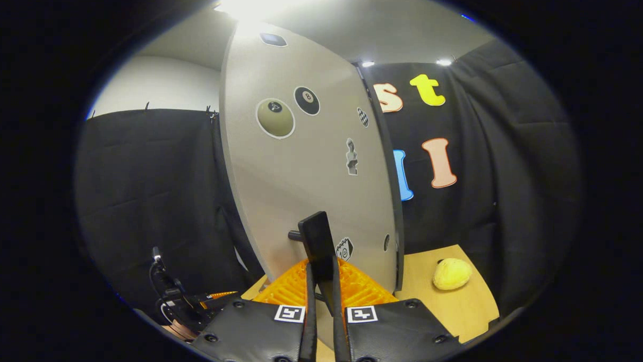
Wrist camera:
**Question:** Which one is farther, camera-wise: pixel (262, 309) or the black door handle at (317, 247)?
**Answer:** The black door handle at (317, 247)

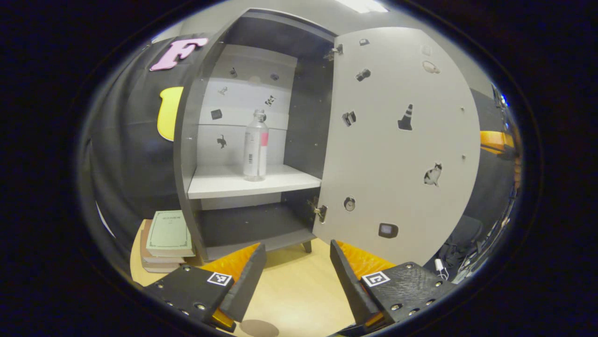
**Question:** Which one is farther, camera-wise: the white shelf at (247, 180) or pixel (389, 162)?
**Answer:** The white shelf at (247, 180)

